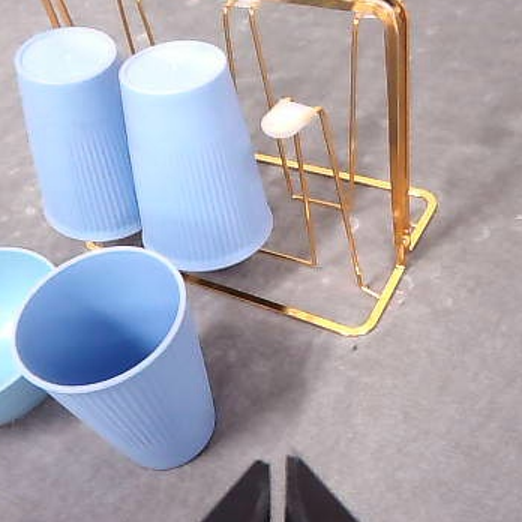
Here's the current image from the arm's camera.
Check whether the width of the cup at x=120, y=356 is under 0.1 metres.

Yes.

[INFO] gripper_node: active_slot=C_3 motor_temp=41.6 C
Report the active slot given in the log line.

The active slot is C_3.

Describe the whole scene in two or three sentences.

A gold wire rack stands on a mottled grey surface, with two light blue cups hanging upside down on it. Another blue cup stands in front of the rack, next to a pale aqua, rounded container that is partly out of view. The dark tips of a gripper show at the bottom edge.

Please compute the straight-line distance between the object at x=285, y=117 and the cup at x=120, y=356. Measure in meters. Use a full sentence.

As the crow flies, the object at x=285, y=117 to the cup at x=120, y=356 is 0.157 metres.

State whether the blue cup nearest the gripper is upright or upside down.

Upright, with its opening facing up

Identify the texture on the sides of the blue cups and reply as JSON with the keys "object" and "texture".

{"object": "blue cups", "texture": "vertical ribs"}

Figure out the length of the cup at x=120, y=356. Measure in meters. Use a full sentence.

Measured along its longest side, the cup at x=120, y=356 is about 0.113 metres.

